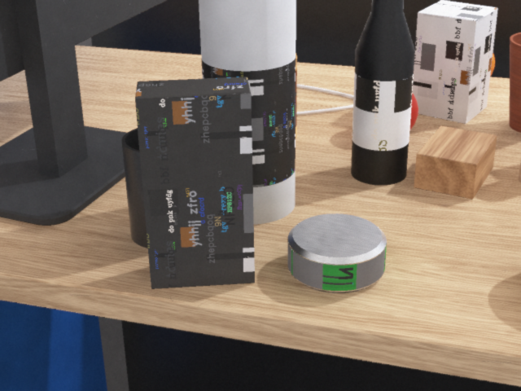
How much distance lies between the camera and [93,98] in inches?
44.94

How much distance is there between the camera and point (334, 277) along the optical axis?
2.293 ft

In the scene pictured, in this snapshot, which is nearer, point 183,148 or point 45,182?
point 183,148

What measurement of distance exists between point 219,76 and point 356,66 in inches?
6.57

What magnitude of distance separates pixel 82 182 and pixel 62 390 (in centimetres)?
74.5

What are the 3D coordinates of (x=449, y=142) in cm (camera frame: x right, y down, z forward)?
(19.9, -5.5, 89.1)

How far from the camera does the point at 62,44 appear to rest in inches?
34.01

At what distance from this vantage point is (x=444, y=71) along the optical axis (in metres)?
1.030

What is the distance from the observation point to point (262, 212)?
2.676ft

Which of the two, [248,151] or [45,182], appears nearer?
[248,151]

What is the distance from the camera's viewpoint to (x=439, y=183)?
870 millimetres

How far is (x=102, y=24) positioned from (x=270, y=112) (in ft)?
0.994

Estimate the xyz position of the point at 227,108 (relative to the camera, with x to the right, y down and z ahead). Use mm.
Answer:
(-25, -67, 652)

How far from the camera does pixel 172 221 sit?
69.2 centimetres

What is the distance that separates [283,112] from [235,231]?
0.141 meters

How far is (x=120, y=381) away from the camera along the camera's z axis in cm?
199.7

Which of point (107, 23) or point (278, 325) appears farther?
point (107, 23)
